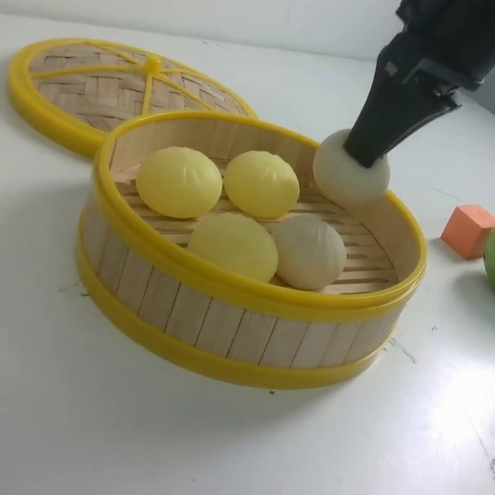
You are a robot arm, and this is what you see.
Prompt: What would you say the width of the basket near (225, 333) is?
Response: The true width of the basket near (225, 333) is 19.9 cm.

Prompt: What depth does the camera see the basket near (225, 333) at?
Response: Looking through the camera, the basket near (225, 333) is about 35.6 cm away.

